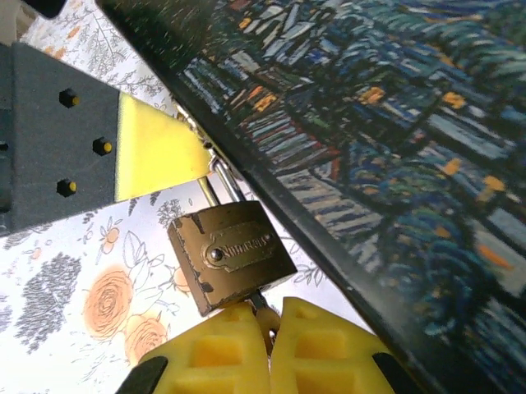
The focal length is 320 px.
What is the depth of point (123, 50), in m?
0.316
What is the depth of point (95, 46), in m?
0.353
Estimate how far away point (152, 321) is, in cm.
16.5
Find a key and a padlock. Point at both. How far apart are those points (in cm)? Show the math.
Key: pixel (260, 303), depth ≈ 8.6 cm
Padlock: pixel (231, 257), depth ≈ 8.9 cm
Gap across the image ≈ 1.4 cm
Depth gap = 8.9 − 8.6 = 0.3 cm
Total distance = √(gap across the image² + depth gap²) = √(1.4² + 0.3²) = 1.4 cm
